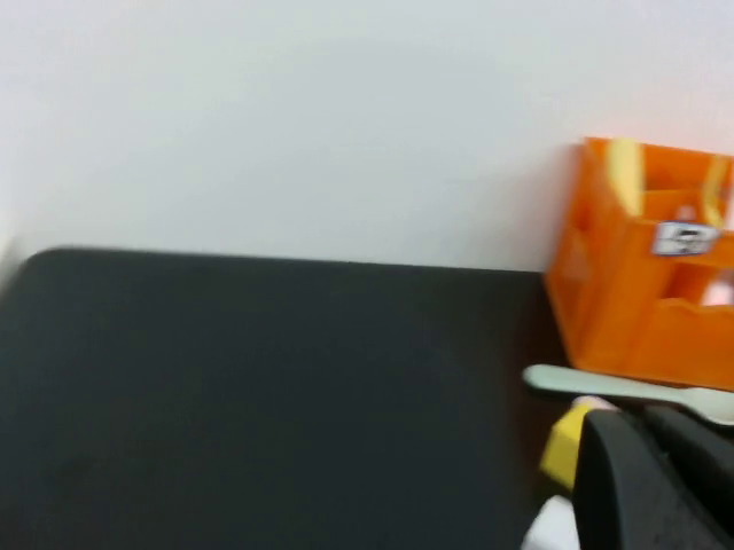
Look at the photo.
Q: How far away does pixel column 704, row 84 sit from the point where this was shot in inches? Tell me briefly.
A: I'd estimate 20.6 in.
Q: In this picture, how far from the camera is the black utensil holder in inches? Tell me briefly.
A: I don't see any black utensil holder in this image.
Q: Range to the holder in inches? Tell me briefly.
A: The depth is 17.9 in.
